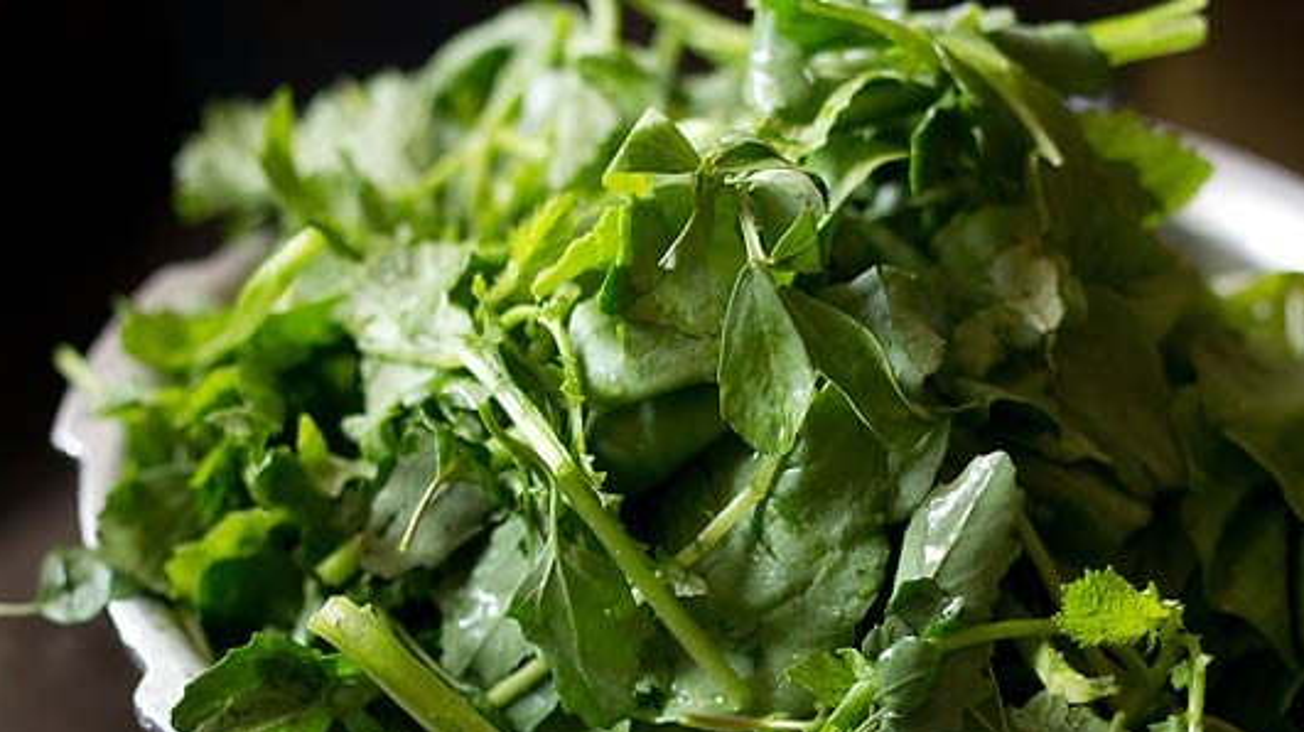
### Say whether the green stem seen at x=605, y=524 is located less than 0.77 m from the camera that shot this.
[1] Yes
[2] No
[1] Yes

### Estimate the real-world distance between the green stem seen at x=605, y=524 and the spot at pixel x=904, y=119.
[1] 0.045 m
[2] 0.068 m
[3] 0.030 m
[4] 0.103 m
[4] 0.103 m

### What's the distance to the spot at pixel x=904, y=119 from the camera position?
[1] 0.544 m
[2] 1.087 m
[1] 0.544 m

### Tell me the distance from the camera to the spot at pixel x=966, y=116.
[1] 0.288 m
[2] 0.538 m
[2] 0.538 m

